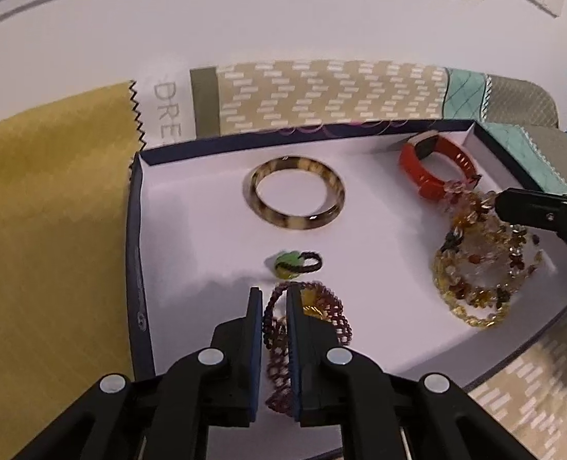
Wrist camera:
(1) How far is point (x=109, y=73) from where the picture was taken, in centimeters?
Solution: Somewhere near 21.5 centimeters.
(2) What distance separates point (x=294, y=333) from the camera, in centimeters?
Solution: About 9.1 centimeters from the camera.
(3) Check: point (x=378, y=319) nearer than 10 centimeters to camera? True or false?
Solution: False
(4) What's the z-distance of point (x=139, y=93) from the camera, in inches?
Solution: 8.7 inches, roughly.
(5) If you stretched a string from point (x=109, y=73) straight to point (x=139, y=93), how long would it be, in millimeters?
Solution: Roughly 38 millimeters.
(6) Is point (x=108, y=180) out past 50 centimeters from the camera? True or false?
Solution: False
